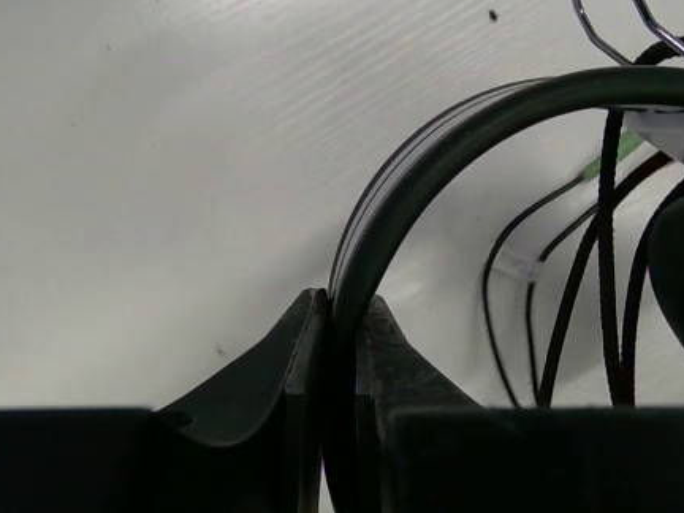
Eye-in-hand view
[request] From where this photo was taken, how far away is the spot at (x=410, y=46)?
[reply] 24.6 cm
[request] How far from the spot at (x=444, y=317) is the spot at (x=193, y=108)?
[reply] 13.6 cm
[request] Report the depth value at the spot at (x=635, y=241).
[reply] 27.8 cm
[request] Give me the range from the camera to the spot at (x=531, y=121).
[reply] 12.0 cm
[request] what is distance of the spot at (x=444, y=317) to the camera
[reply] 27.2 cm
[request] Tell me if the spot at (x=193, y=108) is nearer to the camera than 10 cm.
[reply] no
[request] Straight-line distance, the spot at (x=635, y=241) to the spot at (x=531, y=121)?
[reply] 18.6 cm
